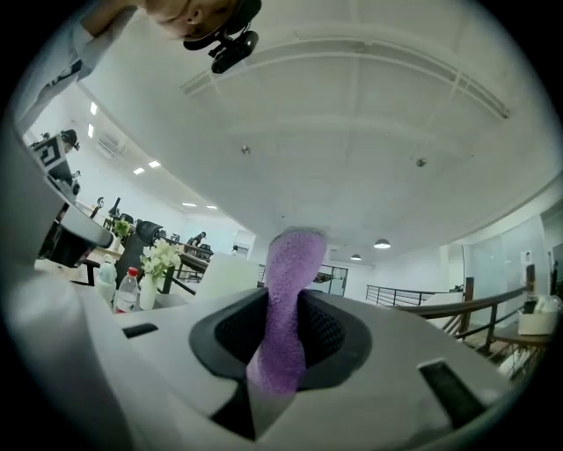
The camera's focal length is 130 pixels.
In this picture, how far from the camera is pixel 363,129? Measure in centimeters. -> 185.5
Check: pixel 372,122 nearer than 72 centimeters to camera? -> No.
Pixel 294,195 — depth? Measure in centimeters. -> 426.7
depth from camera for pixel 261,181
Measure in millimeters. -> 3964
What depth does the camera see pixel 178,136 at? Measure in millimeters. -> 1830
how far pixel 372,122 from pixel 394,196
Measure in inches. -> 89.3
